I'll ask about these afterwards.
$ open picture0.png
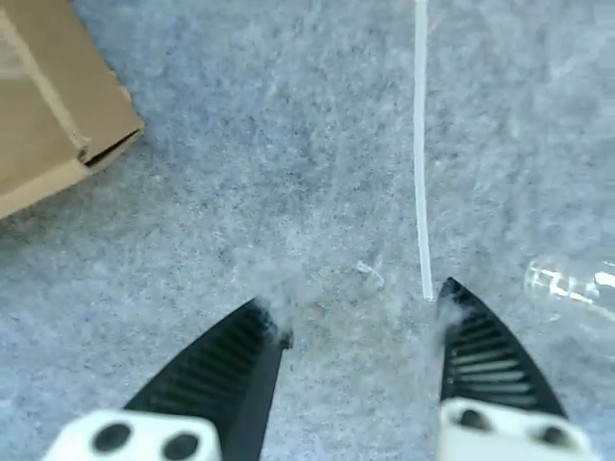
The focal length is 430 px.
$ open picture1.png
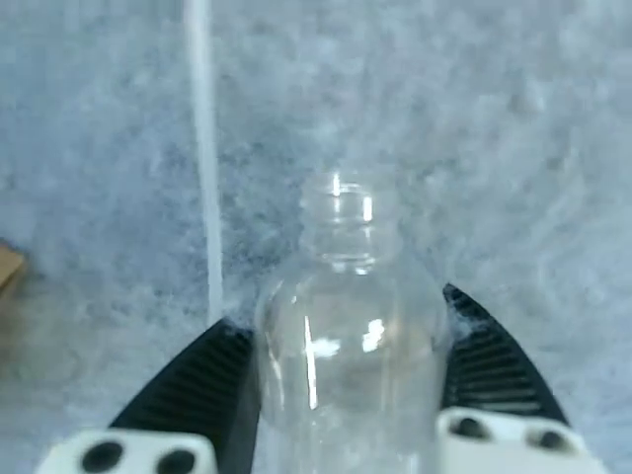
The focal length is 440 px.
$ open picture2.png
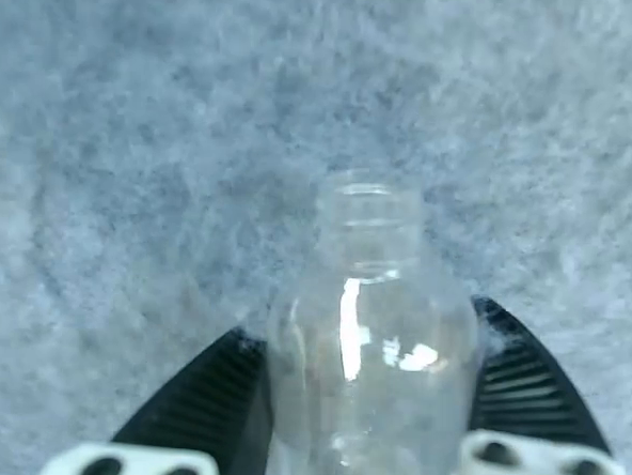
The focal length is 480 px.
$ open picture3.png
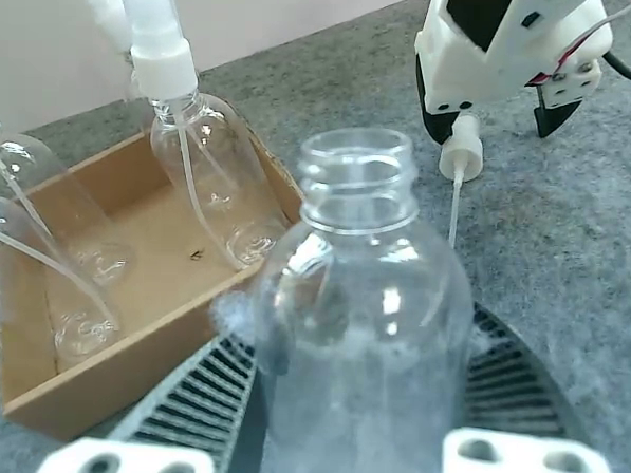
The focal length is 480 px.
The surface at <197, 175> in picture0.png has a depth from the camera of 16.4 centimeters.
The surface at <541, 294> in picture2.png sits 10.8 centimeters from the camera.
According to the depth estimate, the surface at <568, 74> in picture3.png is 20.5 centimeters from the camera.
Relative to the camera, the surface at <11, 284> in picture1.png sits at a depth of 11.2 centimeters.
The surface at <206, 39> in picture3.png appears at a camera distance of 40.8 centimeters.
